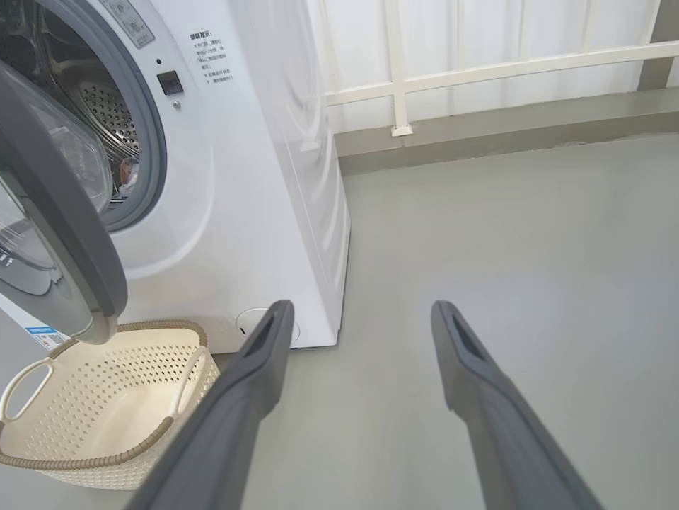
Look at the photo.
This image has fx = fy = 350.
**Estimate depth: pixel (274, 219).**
44.8cm

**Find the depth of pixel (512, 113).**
117.9cm

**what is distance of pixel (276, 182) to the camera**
41.5cm

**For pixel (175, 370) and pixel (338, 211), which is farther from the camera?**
pixel (338, 211)

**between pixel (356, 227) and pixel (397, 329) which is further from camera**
pixel (356, 227)

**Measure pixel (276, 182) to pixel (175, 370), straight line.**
41.2cm

